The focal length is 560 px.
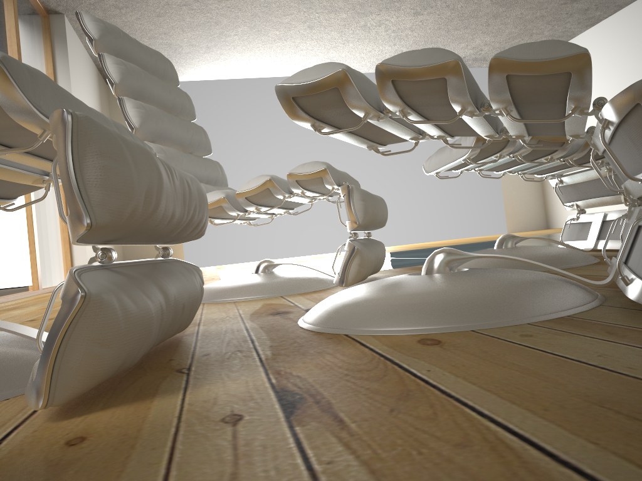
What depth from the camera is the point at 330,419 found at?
0.45 m

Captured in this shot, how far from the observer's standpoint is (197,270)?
1045 mm

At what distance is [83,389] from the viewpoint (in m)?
0.56

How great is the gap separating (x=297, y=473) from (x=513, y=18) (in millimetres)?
6809

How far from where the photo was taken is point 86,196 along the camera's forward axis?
539 millimetres

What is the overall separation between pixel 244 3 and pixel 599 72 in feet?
14.6

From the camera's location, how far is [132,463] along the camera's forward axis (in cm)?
40

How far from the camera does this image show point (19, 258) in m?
3.63

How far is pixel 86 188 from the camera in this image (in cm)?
54

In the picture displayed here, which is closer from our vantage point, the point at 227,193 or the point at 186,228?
the point at 186,228

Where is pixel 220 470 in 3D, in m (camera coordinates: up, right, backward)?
(-0.16, -0.07, -0.37)

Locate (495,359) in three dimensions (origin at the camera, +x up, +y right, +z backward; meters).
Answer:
(-0.14, 0.19, -0.59)

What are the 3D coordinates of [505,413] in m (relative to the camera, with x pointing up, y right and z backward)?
(-0.14, 0.14, -0.42)

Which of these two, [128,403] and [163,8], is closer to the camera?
[128,403]

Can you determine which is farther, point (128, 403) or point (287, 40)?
point (287, 40)

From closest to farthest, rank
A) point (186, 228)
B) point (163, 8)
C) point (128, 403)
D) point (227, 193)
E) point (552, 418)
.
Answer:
point (552, 418), point (128, 403), point (186, 228), point (227, 193), point (163, 8)

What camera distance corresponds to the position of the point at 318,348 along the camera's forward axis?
0.76 metres

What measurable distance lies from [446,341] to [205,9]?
16.9ft

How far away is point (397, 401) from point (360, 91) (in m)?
0.52

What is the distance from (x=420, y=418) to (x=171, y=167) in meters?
0.52

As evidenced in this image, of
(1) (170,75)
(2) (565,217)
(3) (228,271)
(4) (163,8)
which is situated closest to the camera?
(1) (170,75)

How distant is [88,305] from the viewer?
1.76 ft

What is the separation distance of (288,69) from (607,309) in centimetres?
683
